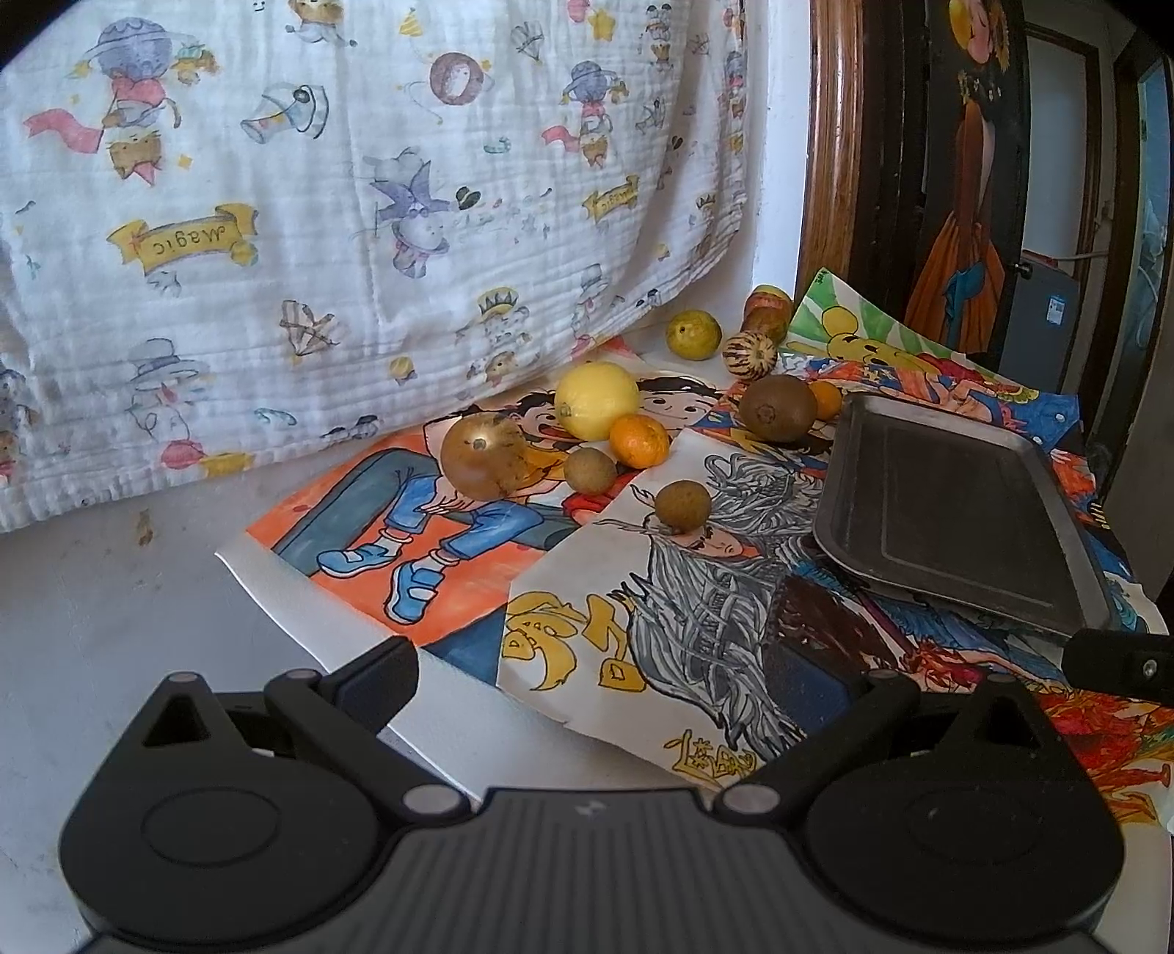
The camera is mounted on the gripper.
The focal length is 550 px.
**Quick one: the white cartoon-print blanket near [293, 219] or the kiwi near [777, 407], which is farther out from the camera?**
kiwi

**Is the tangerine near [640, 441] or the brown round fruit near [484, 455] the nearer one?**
brown round fruit

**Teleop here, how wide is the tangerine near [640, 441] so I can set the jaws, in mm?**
39

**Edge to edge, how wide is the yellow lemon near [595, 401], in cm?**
5.8

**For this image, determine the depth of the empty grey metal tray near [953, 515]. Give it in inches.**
12.3

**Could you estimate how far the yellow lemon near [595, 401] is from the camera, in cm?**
34.9

